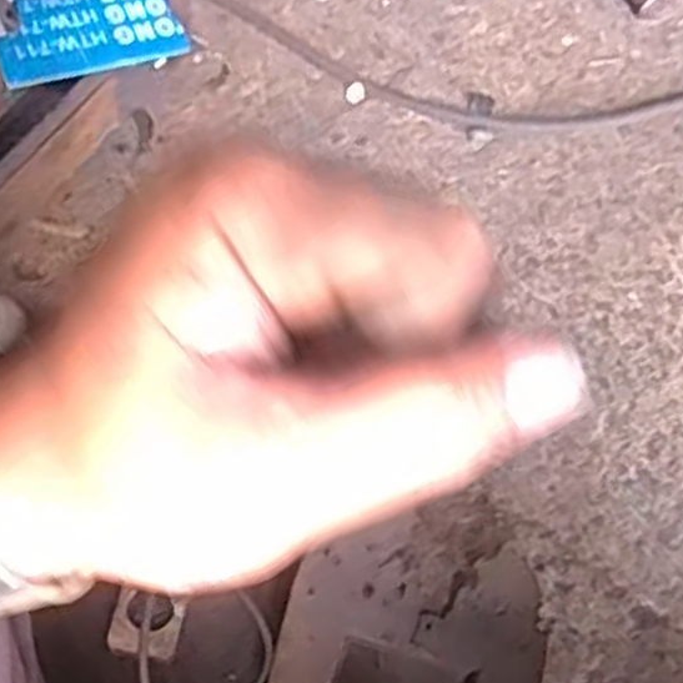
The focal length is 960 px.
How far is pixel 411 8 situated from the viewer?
46.85 inches

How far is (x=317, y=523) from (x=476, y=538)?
2.306ft

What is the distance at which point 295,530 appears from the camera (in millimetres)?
176

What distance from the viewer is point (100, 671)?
72.7 cm

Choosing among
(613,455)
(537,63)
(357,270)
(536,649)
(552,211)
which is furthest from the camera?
(537,63)

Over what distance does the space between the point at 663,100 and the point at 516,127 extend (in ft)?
0.614

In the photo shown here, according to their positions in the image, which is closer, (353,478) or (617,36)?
(353,478)

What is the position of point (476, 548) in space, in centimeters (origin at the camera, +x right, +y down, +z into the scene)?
(12.0, 18.4, 84.3)

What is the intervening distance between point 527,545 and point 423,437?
2.360 ft

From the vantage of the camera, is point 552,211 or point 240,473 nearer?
point 240,473

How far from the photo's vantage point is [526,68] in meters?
1.156

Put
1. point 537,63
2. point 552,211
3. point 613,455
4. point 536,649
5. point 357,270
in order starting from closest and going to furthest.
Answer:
point 357,270
point 536,649
point 613,455
point 552,211
point 537,63

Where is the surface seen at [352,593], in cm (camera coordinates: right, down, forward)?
(1.0, 20.8, 77.5)

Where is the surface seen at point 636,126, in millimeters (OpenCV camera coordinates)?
(331, -239, 1130)

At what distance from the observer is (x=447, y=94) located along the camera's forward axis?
3.681ft

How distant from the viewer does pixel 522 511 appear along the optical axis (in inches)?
34.05

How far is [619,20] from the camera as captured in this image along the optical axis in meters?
1.217

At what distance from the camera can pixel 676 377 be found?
95.7cm

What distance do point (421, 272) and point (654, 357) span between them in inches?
33.57

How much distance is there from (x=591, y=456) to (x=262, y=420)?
0.783 metres

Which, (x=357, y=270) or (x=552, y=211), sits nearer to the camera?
(x=357, y=270)

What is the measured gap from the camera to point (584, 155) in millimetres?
1098

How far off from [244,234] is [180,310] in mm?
18
